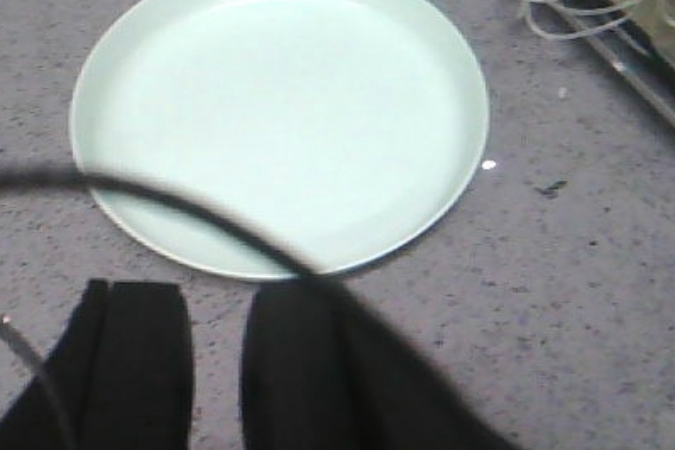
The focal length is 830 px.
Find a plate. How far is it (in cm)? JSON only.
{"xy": [279, 117], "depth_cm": 39.0}
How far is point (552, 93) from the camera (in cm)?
38.9
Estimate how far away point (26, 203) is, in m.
0.38
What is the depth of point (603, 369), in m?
0.31
